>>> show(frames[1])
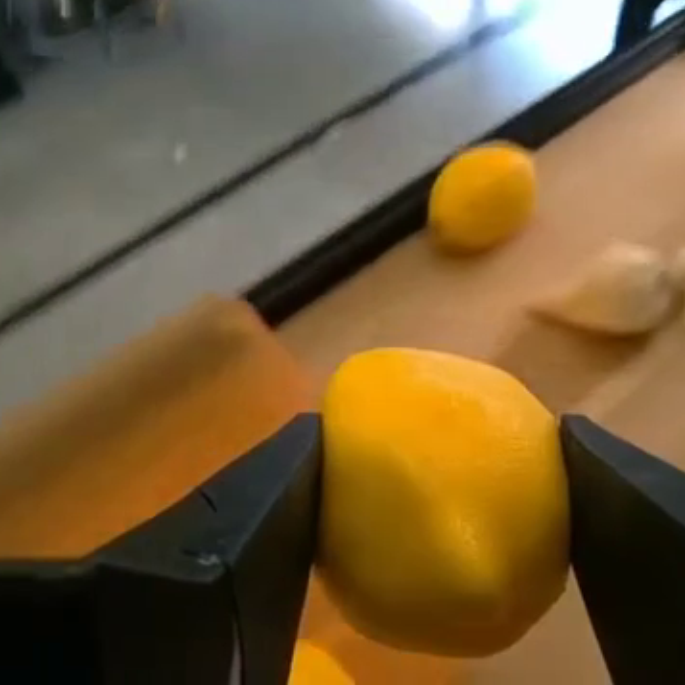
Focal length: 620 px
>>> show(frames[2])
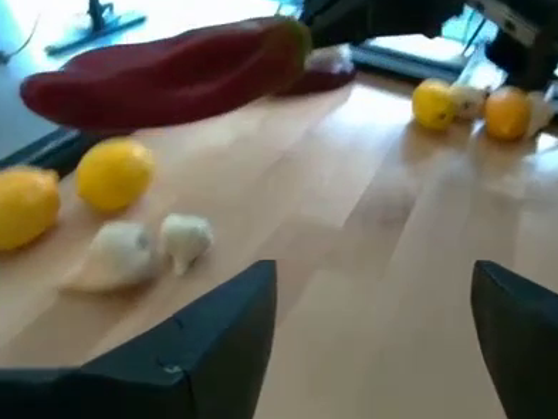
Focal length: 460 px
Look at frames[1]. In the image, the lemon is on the right.
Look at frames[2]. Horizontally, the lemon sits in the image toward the left.
